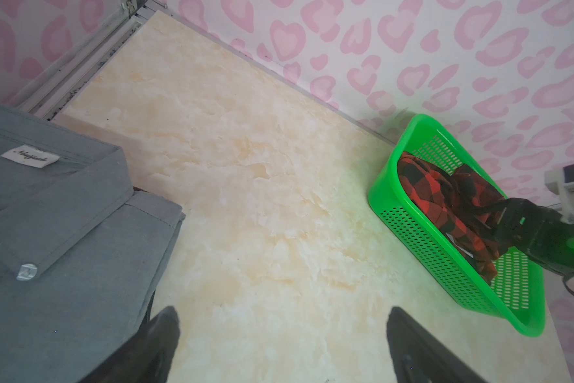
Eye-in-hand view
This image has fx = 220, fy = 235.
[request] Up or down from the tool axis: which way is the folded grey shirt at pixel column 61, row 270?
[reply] Down.
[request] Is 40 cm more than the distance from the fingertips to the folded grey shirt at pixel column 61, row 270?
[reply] Yes.
